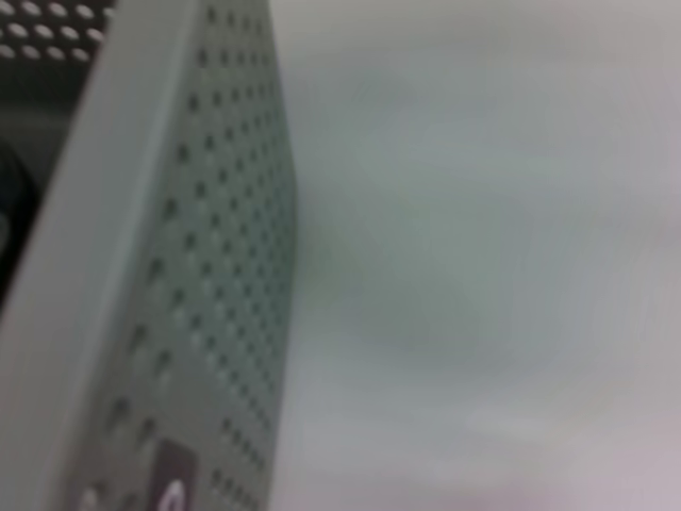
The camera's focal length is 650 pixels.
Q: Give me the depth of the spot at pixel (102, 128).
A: The camera is 2.7 inches from the spot at pixel (102, 128).
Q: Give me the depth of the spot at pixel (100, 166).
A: The camera is 2.7 inches from the spot at pixel (100, 166).
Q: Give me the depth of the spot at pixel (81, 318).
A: The camera is 2.4 inches from the spot at pixel (81, 318).
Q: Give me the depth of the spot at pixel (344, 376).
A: The camera is 8.5 inches from the spot at pixel (344, 376).
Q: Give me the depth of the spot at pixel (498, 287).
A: The camera is 8.9 inches from the spot at pixel (498, 287).
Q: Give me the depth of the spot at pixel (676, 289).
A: The camera is 8.7 inches from the spot at pixel (676, 289).
